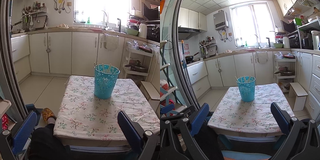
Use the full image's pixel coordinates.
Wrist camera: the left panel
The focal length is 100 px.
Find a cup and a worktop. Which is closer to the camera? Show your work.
Cup: pixel (104, 83), depth ≈ 47.5 cm
Worktop: pixel (85, 120), depth ≈ 39.4 cm
Comparison: 39.4 < 47.5
Closer to the camera: worktop
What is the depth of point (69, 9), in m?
1.51
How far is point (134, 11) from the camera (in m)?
1.16
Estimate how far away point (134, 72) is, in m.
1.13
